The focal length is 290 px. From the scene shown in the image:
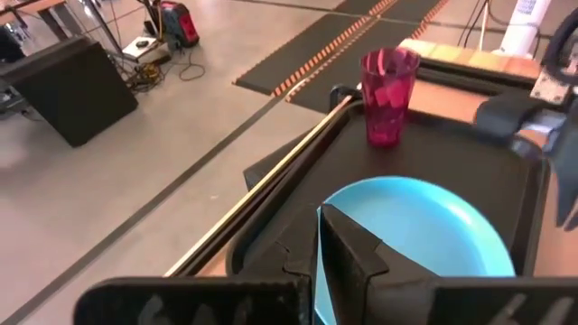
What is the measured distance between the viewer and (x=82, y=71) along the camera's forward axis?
2118mm

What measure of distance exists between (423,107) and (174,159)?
1.739 metres

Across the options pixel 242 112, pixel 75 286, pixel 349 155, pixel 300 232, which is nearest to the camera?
pixel 300 232

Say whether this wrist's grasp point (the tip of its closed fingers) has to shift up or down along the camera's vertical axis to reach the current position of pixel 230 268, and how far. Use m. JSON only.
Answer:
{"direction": "down", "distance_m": 0.126}

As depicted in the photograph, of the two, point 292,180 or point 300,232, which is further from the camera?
point 292,180

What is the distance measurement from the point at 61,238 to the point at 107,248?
0.363 meters

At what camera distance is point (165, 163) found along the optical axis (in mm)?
1970

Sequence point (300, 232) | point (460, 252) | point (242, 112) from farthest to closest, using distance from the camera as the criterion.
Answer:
point (242, 112) > point (460, 252) > point (300, 232)

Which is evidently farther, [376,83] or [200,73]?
[200,73]

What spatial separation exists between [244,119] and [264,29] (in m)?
1.590

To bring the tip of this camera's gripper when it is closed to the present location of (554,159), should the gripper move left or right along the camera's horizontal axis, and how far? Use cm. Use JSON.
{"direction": "right", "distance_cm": 20.5}

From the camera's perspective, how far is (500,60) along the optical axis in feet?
2.188

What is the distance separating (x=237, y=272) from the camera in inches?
16.25

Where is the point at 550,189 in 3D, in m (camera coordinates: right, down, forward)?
(0.392, 0.036, 0.438)

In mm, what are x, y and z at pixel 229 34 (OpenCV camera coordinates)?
(-698, -1475, 3288)

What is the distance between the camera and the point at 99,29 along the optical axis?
9.770ft

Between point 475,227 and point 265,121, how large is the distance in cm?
179.8

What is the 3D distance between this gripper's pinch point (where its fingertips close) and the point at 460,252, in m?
0.357

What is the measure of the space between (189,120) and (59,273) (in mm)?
1261

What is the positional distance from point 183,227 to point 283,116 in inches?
39.65

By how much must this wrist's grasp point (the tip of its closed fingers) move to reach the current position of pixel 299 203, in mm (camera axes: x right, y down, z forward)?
(3, 45, 381)

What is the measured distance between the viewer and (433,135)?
55.0 centimetres

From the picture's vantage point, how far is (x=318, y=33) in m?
2.926

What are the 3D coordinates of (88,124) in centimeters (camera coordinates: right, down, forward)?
(-159.8, -32.4, 227.3)

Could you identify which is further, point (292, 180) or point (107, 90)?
point (107, 90)

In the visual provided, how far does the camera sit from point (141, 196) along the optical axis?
5.899ft

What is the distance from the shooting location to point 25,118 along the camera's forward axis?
2.743 m
